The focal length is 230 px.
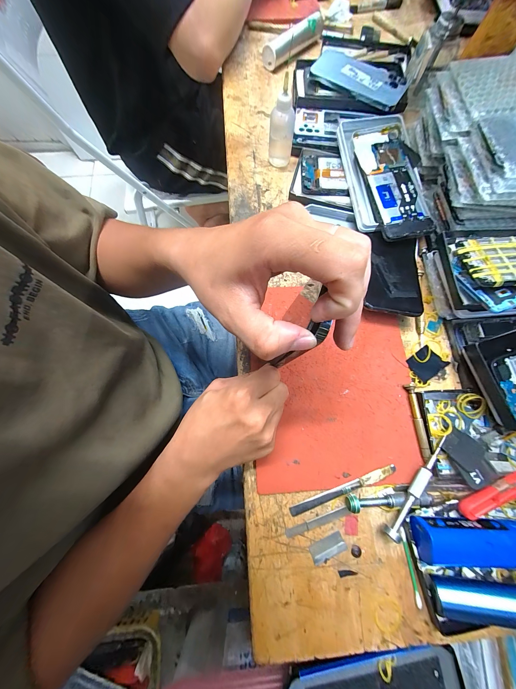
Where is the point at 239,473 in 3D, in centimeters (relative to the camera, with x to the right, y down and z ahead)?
(-3.4, 23.3, 41.6)

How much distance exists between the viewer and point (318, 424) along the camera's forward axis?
27.9cm

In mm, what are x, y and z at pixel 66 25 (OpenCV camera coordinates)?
(-338, -560, 406)

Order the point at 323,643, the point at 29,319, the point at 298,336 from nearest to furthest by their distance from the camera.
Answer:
the point at 298,336 < the point at 29,319 < the point at 323,643

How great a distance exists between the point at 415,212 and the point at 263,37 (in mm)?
483

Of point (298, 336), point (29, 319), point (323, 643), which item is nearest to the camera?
point (298, 336)

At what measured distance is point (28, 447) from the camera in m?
0.195

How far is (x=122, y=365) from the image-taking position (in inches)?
12.24

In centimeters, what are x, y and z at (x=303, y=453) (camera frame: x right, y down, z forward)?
(5.3, 12.8, 27.0)

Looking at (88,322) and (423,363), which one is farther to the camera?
(423,363)

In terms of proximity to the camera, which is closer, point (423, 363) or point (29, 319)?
point (29, 319)

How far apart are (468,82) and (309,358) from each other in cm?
36.2

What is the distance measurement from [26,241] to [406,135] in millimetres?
500

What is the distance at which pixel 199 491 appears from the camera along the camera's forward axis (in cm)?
22.5

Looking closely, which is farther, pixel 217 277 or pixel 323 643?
pixel 323 643

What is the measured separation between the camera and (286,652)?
0.226 m

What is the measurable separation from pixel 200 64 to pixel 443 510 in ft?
2.371

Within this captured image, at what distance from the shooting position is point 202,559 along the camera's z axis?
0.657 metres

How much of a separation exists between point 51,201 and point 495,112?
0.479m

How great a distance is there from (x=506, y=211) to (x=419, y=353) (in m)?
0.187

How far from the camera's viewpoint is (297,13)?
46.6 cm

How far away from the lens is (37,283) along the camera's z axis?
208 millimetres

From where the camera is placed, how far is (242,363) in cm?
30.2
